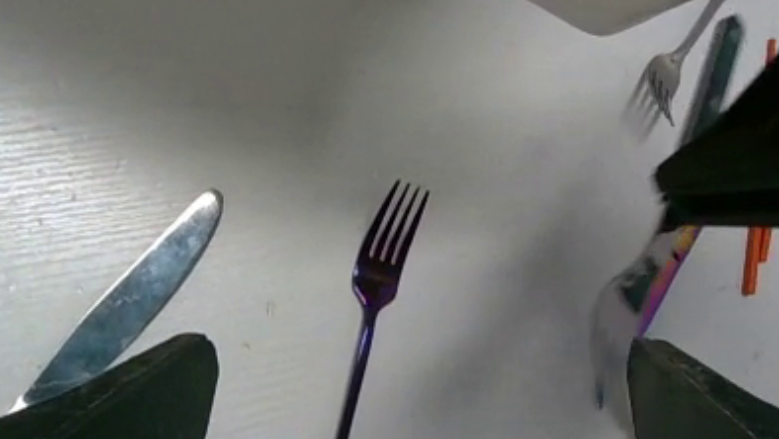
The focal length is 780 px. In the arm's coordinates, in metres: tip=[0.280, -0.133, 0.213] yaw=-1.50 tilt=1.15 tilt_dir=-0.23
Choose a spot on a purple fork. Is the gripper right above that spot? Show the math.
Purple fork: pixel (384, 252)
Spot straight below the gripper: (166, 380)
Offset right in the picture ~ 0.096 m
Offset up in the picture ~ 0.062 m
Picture right, in the arm's axes = (cos(yaw), sin(yaw)) = (cos(-1.50), sin(-1.50)) = (0.071, -0.997)
Picture up, in the arm's axes = (-sin(yaw), cos(yaw)) = (0.997, 0.071)
Move = offset right * picture right + offset up * picture up = 0.096 * (0.071, -0.997) + 0.062 * (0.997, 0.071) = (0.069, -0.091) m
New position = tip + move = (0.280, -0.133) + (0.069, -0.091) = (0.349, -0.224) m
Length of the move = sqrt(0.069**2 + (-0.091)**2) = 0.114 m
Lined up (within 0.02 m)? 0.114 >= 0.02, so no
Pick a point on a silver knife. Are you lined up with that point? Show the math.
Silver knife: pixel (151, 281)
Spot straight below the gripper: (166, 380)
Offset right in the picture ~ -0.008 m
Offset up in the picture ~ 0.040 m
Picture right, in the arm's axes = (cos(yaw), sin(yaw)) = (cos(-1.50), sin(-1.50)) = (0.071, -0.997)
Picture up, in the arm's axes = (-sin(yaw), cos(yaw)) = (0.997, 0.071)
Move = offset right * picture right + offset up * picture up = -0.008 * (0.071, -0.997) + 0.040 * (0.997, 0.071) = (0.039, 0.011) m
New position = tip + move = (0.280, -0.133) + (0.039, 0.011) = (0.319, -0.122) m
Length of the move = sqrt(0.039**2 + 0.011**2) = 0.041 m
Lined up (within 0.02 m)? 0.041 >= 0.02, so no
